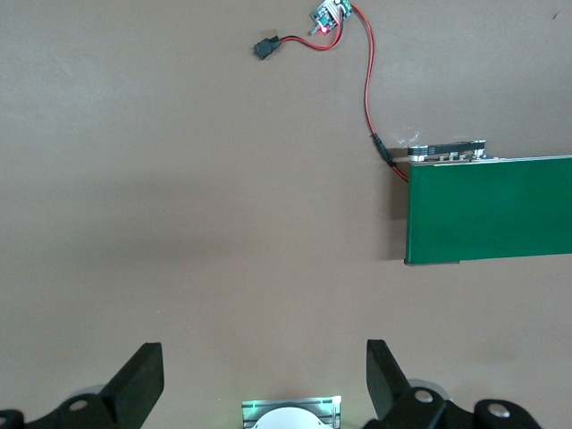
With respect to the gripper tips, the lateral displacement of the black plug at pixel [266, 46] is 21 millimeters left.
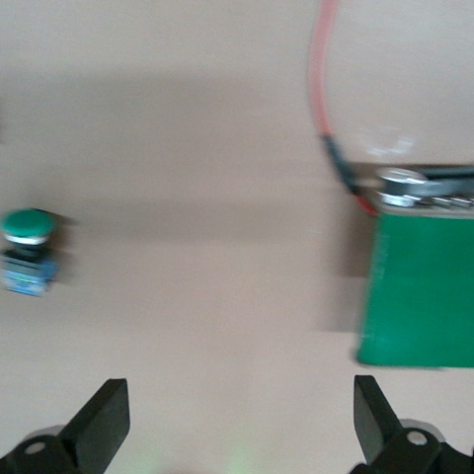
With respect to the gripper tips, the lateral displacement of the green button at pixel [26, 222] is 206 millimeters left.
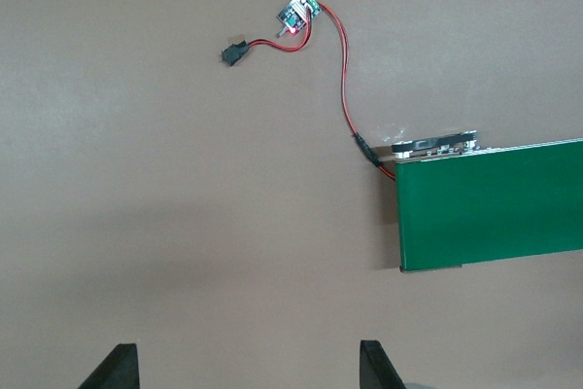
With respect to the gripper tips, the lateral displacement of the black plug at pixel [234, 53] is 45 millimeters left.
